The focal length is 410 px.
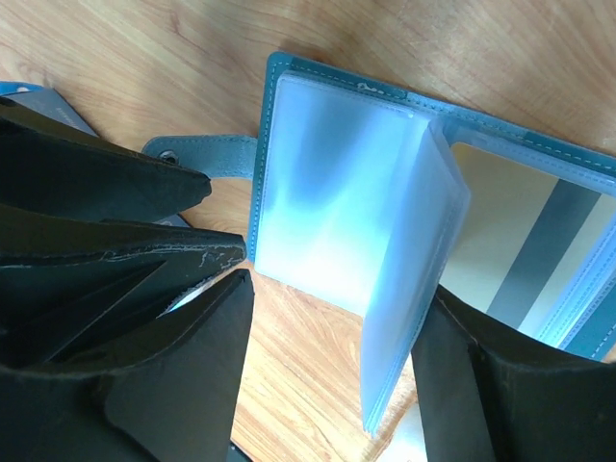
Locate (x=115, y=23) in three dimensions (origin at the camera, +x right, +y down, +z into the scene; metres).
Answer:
(-0.098, -0.106, 0.214)

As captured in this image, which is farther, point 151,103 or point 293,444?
point 293,444

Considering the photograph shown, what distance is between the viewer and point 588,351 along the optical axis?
0.480 ft

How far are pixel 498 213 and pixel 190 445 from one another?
0.388 ft

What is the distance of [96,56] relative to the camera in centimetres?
23.1

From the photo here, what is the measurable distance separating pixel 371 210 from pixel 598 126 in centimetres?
8.1

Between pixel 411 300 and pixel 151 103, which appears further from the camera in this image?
pixel 151 103

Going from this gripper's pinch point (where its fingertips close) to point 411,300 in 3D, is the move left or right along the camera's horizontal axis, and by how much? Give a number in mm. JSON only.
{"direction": "right", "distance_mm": 27}

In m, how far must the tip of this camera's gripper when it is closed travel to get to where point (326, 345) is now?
0.09

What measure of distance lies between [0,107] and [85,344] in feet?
0.25

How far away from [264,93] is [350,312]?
0.366ft

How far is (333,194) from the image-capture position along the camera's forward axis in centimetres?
16.9

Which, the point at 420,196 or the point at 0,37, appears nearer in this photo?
the point at 420,196

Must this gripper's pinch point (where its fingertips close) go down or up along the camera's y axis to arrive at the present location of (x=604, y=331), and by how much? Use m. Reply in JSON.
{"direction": "down", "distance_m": 0.019}

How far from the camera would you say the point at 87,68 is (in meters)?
0.24

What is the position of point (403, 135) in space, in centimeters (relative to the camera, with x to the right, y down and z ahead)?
(3.5, -3.5, 14.7)

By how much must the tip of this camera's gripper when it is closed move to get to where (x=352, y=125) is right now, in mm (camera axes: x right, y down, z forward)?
(15, -56, 3)

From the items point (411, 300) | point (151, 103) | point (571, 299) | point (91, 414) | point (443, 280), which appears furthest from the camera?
point (151, 103)

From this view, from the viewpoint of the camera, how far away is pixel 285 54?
0.16 metres

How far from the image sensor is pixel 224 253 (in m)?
0.16

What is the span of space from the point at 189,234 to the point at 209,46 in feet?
0.32

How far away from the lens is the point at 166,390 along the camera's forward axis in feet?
0.24

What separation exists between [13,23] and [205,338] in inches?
10.69

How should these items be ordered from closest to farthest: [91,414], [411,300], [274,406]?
[91,414] → [411,300] → [274,406]

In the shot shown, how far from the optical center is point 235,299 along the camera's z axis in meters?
0.12

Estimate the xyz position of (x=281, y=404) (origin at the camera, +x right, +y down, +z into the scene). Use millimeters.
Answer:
(-17, 113, 270)

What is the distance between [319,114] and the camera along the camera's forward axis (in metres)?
0.16
